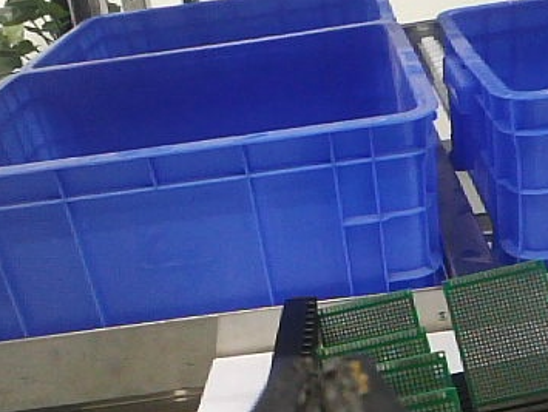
1. Which of point (547, 403) and point (331, 371) is at the front, depth-wise?
Going with point (331, 371).
2. How far away does point (111, 71) sit from the point where this was shot? No need to be exact.
Approximately 84 cm.
3. Estimate the camera's range to point (118, 377). No need to be exact.
Roughly 62 cm from the viewpoint.
4. How far back from the lens is point (260, 165)? No need to be exact.
Maybe 55 cm.
